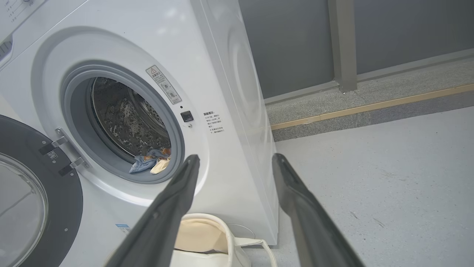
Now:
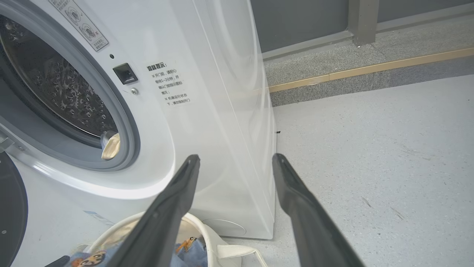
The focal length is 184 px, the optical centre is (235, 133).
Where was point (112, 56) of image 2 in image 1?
[181, 107]
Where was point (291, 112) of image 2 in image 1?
[291, 146]
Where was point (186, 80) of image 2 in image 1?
[223, 120]
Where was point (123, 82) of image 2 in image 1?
[184, 121]
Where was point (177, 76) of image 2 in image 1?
[218, 118]
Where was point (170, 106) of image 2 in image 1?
[212, 134]
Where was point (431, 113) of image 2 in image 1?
[406, 144]
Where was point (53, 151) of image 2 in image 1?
[113, 169]
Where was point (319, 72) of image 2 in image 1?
[312, 113]
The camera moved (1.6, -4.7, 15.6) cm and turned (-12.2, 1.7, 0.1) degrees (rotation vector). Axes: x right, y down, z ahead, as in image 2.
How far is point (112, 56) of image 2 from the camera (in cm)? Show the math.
In image 1: (181, 107)
Lens distortion: small
With the camera's turn undone = (181, 107) rotated by (12.2, -1.7, -0.1) degrees = (172, 65)
Disparity in x = 172 - 112 = 60 px
Pixels from centre = 172 - 235 = -63 px
Depth = (focal length * move right - pixels from centre * move ahead) / disparity = (184 * 1.6 - (-63) * 15.6) / 60 = (294.4 - (-982.8)) / 60 = 1277.2 / 60 = 21.3 cm
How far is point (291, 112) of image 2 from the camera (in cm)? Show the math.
In image 1: (291, 146)
Lens distortion: small
With the camera's turn undone = (291, 146) rotated by (12.2, -1.7, -0.1) degrees = (285, 107)
Disparity in x = 285 - 291 = -6 px, too small to triangulate
Estimated depth ~ 86.0 cm
